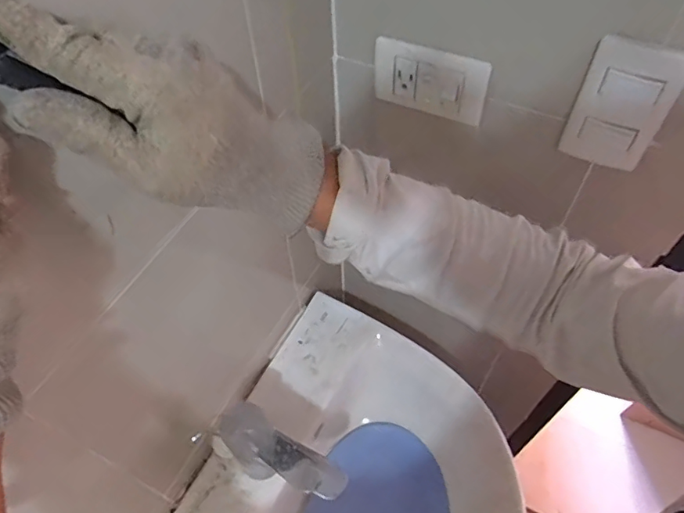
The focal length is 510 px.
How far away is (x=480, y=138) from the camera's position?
51.9 cm

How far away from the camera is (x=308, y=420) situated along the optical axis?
69.5 cm

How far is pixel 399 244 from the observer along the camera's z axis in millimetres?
327

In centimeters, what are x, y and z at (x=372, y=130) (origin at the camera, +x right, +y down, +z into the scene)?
(3.4, -14.3, 58.5)

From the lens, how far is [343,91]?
0.569 m

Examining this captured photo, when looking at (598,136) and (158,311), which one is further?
(158,311)

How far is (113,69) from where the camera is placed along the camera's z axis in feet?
0.762

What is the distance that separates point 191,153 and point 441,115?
32.5cm

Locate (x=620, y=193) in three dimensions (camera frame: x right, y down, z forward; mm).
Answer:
(264, -60, 486)

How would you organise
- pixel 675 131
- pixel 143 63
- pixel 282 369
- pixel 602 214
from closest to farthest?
pixel 143 63 → pixel 675 131 → pixel 602 214 → pixel 282 369

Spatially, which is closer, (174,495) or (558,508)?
(174,495)

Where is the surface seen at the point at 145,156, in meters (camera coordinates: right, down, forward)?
(-0.097, -0.050, 0.252)

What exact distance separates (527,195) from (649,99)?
0.157 meters

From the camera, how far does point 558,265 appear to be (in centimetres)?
35.7

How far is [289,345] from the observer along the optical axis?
72.6cm

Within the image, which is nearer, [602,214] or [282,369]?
[602,214]

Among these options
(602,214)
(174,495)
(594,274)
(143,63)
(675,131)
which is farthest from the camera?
(174,495)

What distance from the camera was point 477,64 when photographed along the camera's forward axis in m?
0.469

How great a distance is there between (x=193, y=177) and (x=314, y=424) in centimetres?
50.3

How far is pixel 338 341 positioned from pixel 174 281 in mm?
241

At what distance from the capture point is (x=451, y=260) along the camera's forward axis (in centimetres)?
34.3

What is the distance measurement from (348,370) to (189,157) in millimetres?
499

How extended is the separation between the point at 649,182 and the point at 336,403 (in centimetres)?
45.4
